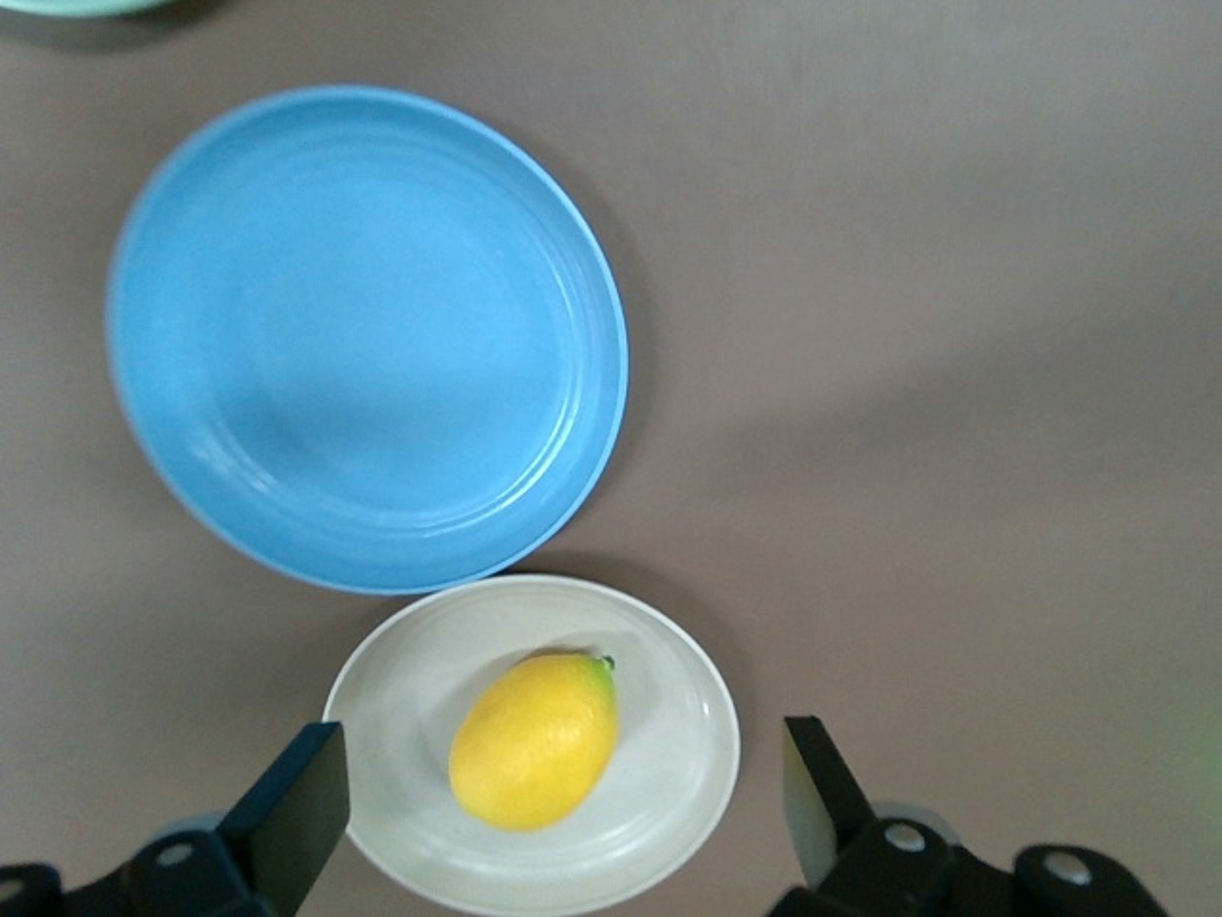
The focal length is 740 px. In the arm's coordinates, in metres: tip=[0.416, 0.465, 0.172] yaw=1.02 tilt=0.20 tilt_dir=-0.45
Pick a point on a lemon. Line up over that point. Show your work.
Lemon: at (531, 746)
Spot straight below the gripper: (577, 502)
Error right in the image ≈ -0.021 m
Error up in the image ≈ -0.092 m
Image right, in the arm's axes = (cos(yaw), sin(yaw)) = (cos(1.02), sin(1.02)) = (0.523, 0.852)
Image up, in the arm's axes = (-sin(yaw), cos(yaw)) = (-0.852, 0.523)
Move = error right × image right + error up × image up = -0.021 × (0.523, 0.852) + (-0.092) × (-0.852, 0.523) = (0.067, -0.066) m
Goal = tip + move = (0.416, 0.465) + (0.067, -0.066) = (0.483, 0.399) m
Distance to move = √(0.067² + (-0.066)²) = 0.094 m
Lined up already (within 0.02 m)? 0.094 ≥ 0.02, so no
